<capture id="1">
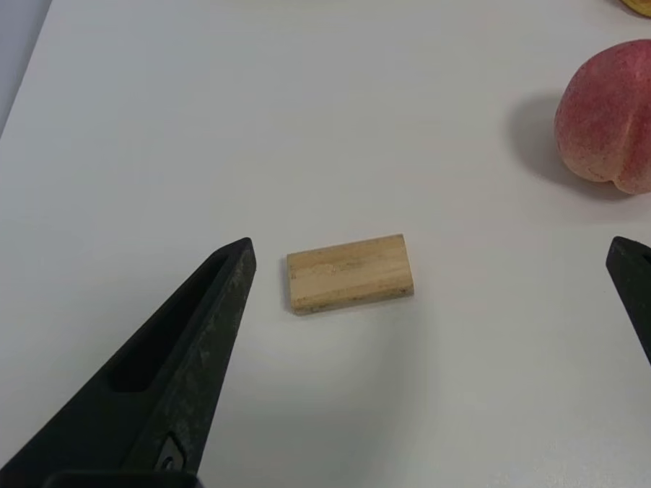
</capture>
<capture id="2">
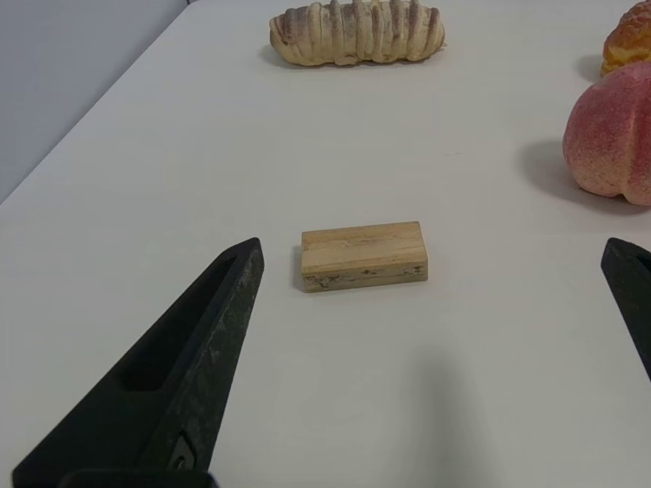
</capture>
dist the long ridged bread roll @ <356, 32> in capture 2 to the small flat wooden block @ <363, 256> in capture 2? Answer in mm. The distance is about 253 mm.
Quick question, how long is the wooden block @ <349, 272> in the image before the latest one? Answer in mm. Looks like 63 mm.
